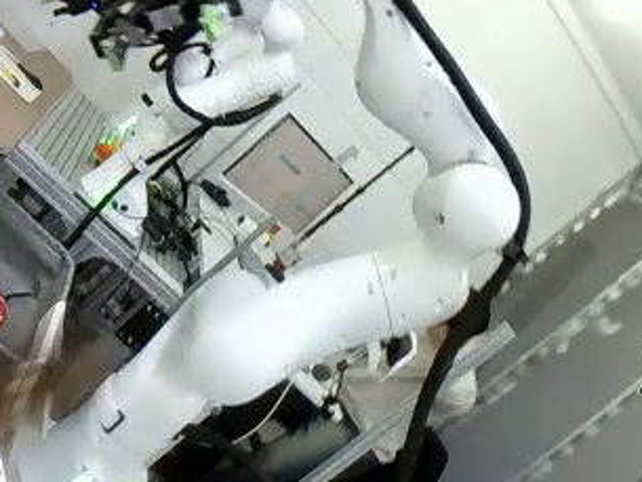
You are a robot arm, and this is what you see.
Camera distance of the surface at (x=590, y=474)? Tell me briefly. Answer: Looks like 3.2 meters.
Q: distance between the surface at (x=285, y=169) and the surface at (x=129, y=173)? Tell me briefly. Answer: 1.1 meters
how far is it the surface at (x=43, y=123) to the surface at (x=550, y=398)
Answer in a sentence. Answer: I get 2.7 meters.
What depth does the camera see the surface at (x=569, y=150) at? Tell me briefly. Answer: Roughly 4.3 meters.
